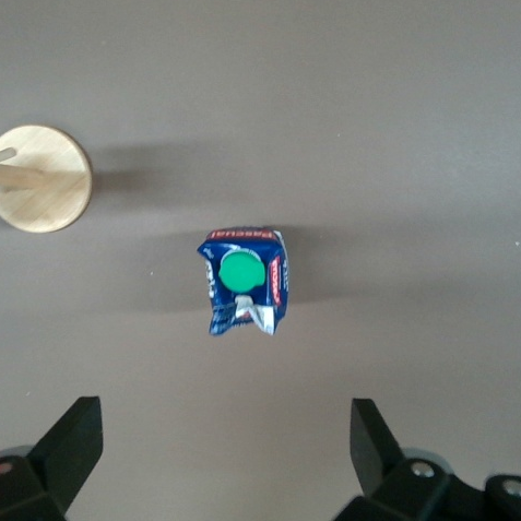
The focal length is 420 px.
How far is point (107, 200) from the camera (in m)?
0.51
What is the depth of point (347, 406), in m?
0.54
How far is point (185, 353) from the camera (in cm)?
53.4
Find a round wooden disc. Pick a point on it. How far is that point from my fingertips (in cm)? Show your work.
Where the fingertips would meet: pixel (225, 423), depth: about 16.4 cm
Round wooden disc: pixel (44, 209), depth: about 49.9 cm
Ahead = object depth - fingertip depth = 49.9 - 16.4 = 33.5 cm
Right of the fingertips: about -23.7 cm
Down from the fingertips: about -12.7 cm
Straight-line distance = sqrt(ahead^2 + right^2 + down^2) = sqrt(33.5^2 + (-23.7)^2 + (-12.7)^2) = 43.0 cm
